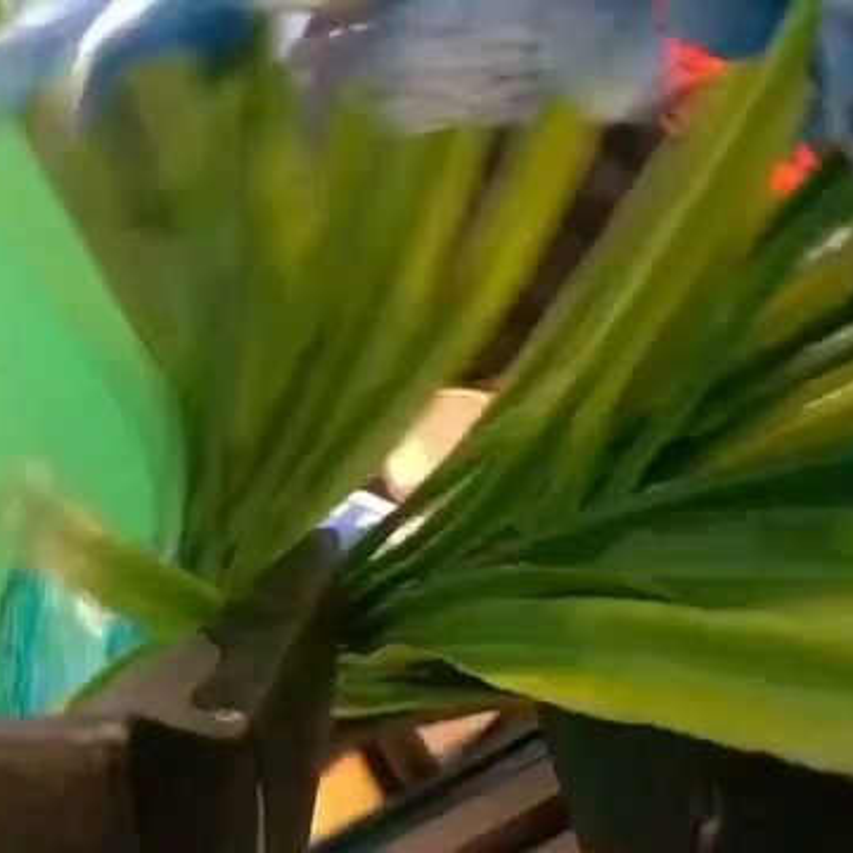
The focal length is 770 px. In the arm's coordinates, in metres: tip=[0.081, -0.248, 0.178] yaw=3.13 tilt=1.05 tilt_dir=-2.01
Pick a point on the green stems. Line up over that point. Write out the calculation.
Green stems: pixel (522, 512)
Where the gripper would land: (407, 568)
Error right in the image ≈ 0.009 m
Error up in the image ≈ 0.005 m
Image right, in the arm's axes = (cos(yaw), sin(yaw)) = (cos(3.13), sin(3.13)) = (-1.000, 0.012)
Image up, in the arm's axes = (-sin(yaw), cos(yaw)) = (-0.012, -1.000)
Move = error right · image right + error up · image up = 0.009 · (-1.000, 0.012) + 0.005 · (-0.012, -1.000) = (-0.009, -0.005) m
Target = tip + move = (0.081, -0.248) + (-0.009, -0.005) = (0.072, -0.253) m
Length of the move = √((-0.009)² + (-0.005)²) = 0.010 m
Lined up before the move (within 0.02 m)? 0.010 < 0.02, so yes
